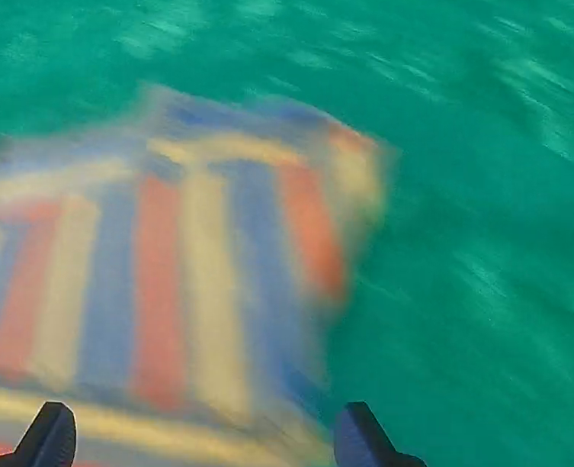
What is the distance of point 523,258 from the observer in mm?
209

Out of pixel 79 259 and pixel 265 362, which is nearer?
pixel 265 362

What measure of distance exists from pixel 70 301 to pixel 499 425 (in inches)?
8.25

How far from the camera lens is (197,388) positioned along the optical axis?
0.18 metres

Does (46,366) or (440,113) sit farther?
(440,113)

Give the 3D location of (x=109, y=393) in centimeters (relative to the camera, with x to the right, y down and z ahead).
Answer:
(-7.7, 7.0, 18.7)

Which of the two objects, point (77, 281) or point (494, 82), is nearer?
point (77, 281)

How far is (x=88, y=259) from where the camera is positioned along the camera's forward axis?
0.24 m

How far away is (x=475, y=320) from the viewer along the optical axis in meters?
0.19

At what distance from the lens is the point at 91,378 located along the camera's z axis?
0.628ft

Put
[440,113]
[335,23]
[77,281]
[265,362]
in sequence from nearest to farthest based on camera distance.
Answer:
[265,362], [77,281], [440,113], [335,23]

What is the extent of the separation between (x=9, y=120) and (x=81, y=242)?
21.6 cm

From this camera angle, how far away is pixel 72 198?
0.898 feet

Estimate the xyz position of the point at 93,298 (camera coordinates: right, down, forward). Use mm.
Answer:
(-96, 32, 218)

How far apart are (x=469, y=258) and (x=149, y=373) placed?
0.16 m

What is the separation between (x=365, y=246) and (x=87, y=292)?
14.0 cm

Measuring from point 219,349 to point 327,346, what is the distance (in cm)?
4.6

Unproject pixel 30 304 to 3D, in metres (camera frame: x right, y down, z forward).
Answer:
(-0.138, 0.036, 0.224)

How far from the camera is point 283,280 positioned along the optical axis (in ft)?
0.68

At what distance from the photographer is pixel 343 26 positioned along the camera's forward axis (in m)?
0.36

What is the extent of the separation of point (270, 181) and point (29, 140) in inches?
8.85

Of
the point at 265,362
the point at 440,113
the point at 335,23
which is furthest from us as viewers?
the point at 335,23

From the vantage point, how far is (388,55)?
1.062 feet
